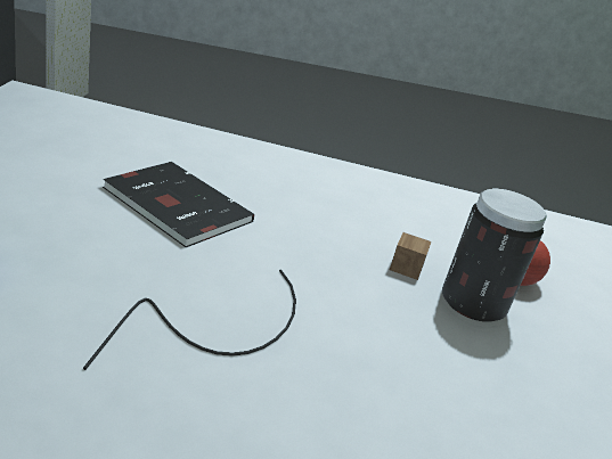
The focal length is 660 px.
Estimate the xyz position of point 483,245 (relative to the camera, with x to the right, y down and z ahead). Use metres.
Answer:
(0.205, 0.018, 0.767)

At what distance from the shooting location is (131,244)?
0.808 meters

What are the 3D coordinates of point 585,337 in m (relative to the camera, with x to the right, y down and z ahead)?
(0.348, 0.135, 0.831)

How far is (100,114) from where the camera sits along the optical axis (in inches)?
44.03

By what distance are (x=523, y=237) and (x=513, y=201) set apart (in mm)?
54

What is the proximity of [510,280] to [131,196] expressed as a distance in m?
0.494

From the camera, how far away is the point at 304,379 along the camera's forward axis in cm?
66.6

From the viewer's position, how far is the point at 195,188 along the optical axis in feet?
3.061

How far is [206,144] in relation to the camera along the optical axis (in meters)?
1.100

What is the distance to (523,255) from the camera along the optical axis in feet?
2.509

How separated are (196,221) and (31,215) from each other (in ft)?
0.669

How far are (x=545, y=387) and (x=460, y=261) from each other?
16.9 cm

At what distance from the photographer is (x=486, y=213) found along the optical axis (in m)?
0.761

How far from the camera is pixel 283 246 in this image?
0.873 m
